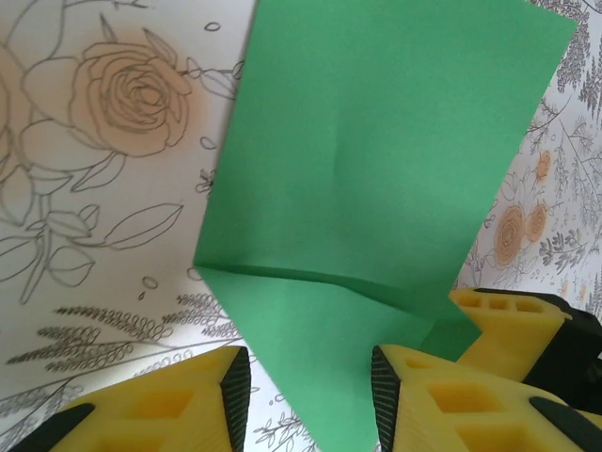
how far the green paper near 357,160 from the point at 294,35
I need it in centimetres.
Approximately 4.3 centimetres.
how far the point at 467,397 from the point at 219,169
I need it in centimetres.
Approximately 8.1 centimetres.
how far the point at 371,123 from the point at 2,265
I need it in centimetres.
Approximately 10.5 centimetres.
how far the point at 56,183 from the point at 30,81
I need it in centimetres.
Approximately 2.1 centimetres.
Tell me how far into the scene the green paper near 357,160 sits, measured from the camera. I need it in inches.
Approximately 4.8 inches.
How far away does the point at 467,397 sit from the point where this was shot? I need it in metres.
Approximately 0.071 metres.
